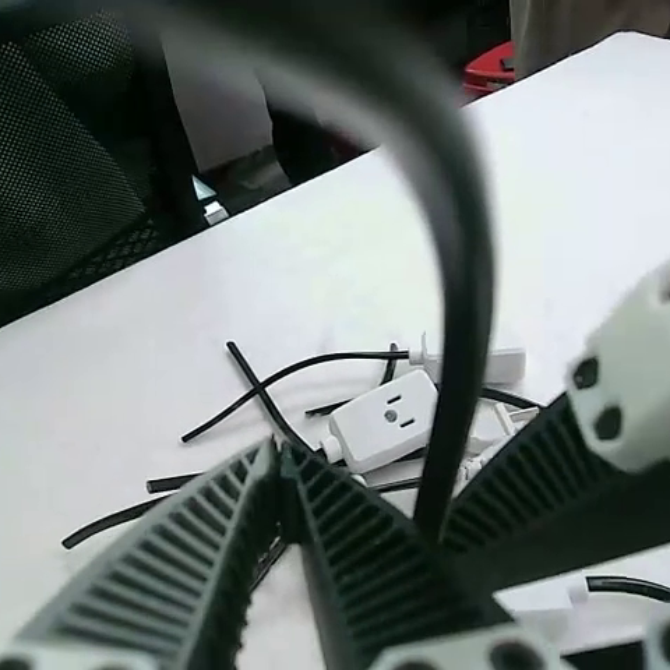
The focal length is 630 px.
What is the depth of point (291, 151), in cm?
217.6
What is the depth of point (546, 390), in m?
0.304
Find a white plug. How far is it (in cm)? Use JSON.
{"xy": [384, 425], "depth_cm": 27.6}
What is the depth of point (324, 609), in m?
0.091
